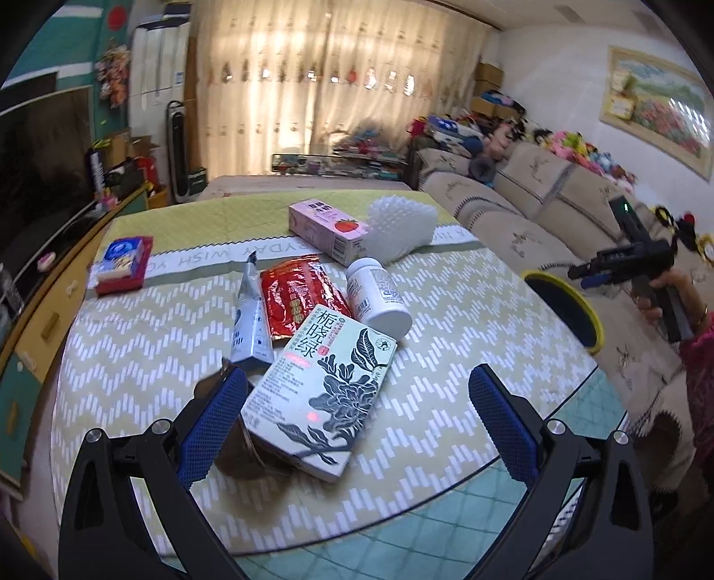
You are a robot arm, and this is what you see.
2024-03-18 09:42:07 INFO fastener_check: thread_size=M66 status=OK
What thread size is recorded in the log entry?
M66
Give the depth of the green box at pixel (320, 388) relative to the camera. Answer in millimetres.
167 millimeters
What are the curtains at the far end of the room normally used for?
Curtains are normally used to cover a window, blocking light and providing privacy.
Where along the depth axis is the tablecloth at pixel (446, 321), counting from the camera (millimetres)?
282 millimeters
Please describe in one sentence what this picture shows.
The picture shows a living room with a covered table holding boxes, a white bottle and packets, with a sofa piled with soft toys on the right and a television on the left.
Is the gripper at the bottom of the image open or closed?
It is open.
